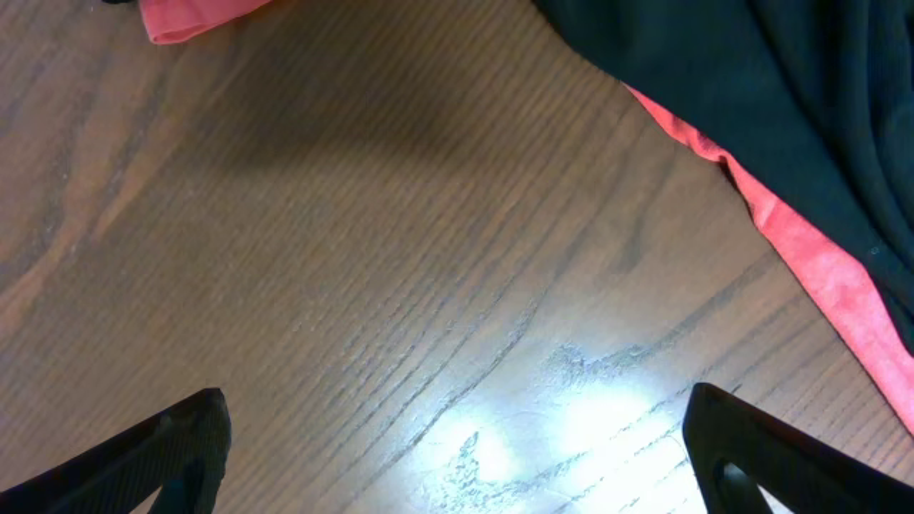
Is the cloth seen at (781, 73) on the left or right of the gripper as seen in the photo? Right.
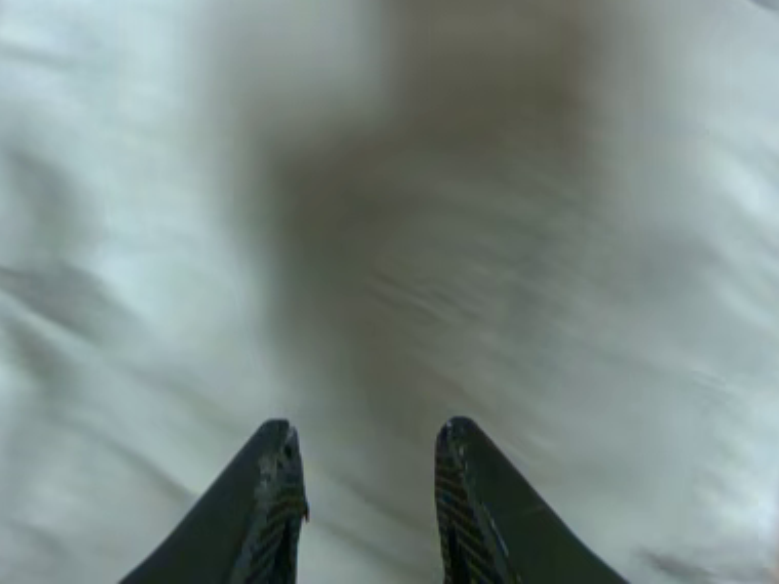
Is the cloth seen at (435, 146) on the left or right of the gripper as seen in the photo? Right.
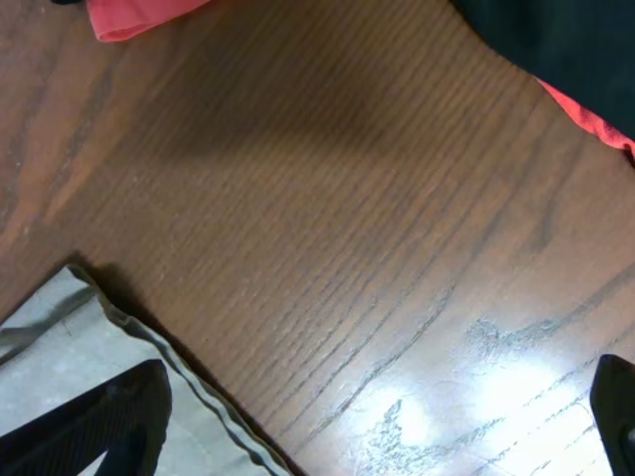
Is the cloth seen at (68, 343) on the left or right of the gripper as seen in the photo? Left.
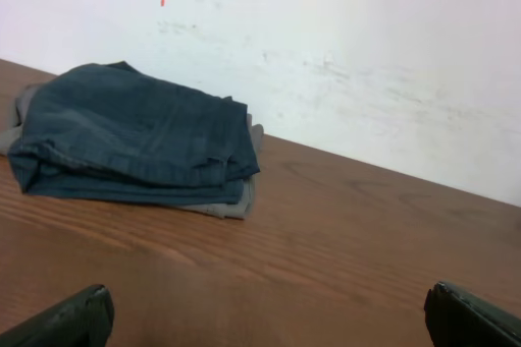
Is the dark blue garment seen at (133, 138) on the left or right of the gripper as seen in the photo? Left.
